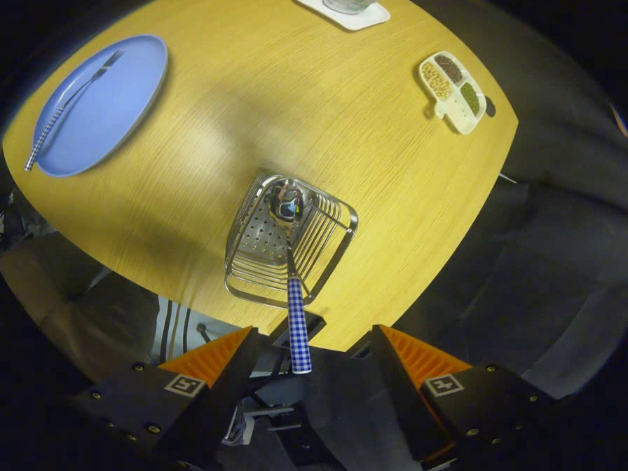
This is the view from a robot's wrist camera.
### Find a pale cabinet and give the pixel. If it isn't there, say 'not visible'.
not visible

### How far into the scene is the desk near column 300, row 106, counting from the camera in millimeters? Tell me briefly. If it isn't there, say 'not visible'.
Approximately 229 millimetres.

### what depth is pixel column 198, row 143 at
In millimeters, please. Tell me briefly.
It's 216 millimetres away.

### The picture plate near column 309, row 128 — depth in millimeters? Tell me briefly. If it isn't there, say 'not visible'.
not visible

